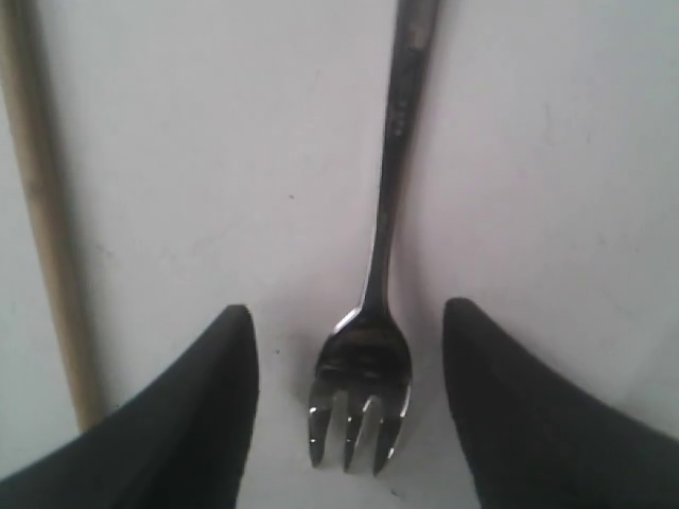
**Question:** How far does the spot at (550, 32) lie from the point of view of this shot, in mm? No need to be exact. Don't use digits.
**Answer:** one hundred twenty-four millimetres

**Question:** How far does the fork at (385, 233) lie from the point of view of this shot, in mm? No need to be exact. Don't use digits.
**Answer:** one hundred thirty millimetres

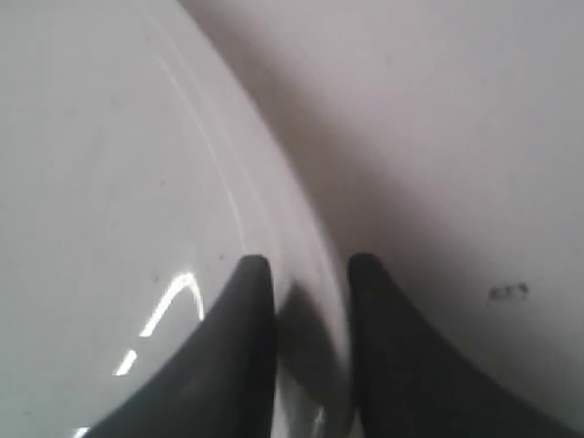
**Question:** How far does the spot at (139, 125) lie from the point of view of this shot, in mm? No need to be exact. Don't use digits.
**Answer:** one hundred sixty-seven millimetres

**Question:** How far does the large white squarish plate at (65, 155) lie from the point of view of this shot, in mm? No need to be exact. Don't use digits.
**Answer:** one hundred seventy-seven millimetres

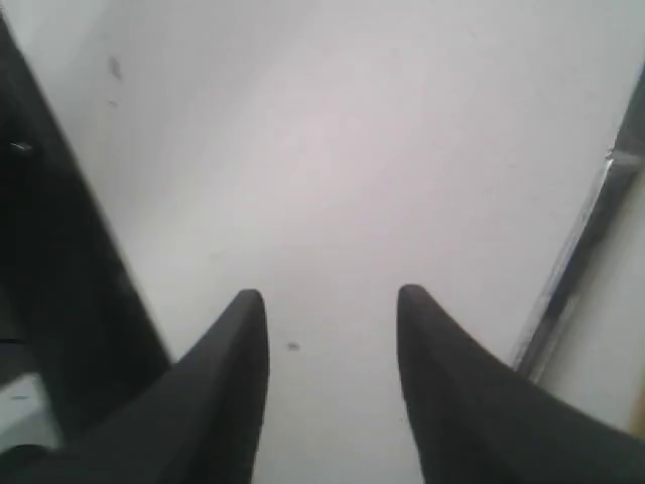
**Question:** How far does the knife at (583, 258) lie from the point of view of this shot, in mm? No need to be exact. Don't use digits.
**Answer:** one hundred eighty-one millimetres

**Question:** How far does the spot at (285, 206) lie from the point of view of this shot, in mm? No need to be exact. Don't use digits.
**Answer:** two hundred forty-nine millimetres

